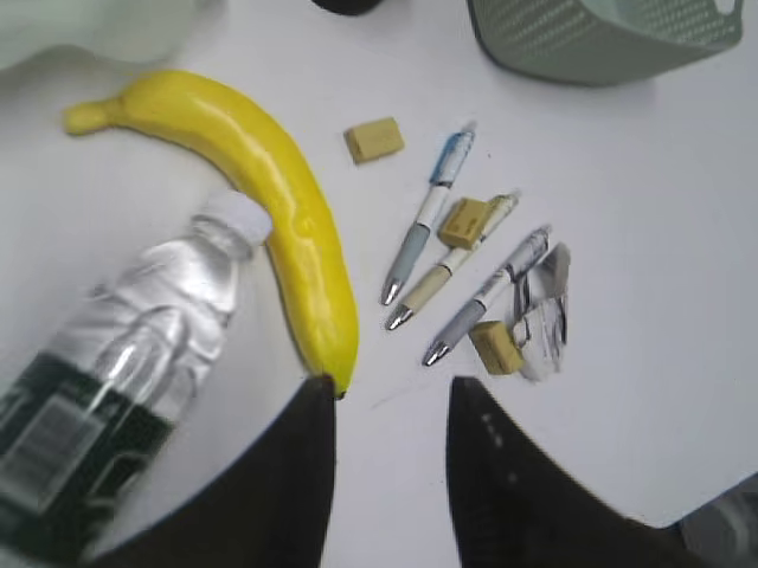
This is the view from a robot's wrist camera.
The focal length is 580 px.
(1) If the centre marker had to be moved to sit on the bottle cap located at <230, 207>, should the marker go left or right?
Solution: Left
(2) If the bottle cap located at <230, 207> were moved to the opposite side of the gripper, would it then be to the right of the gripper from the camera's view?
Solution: Yes
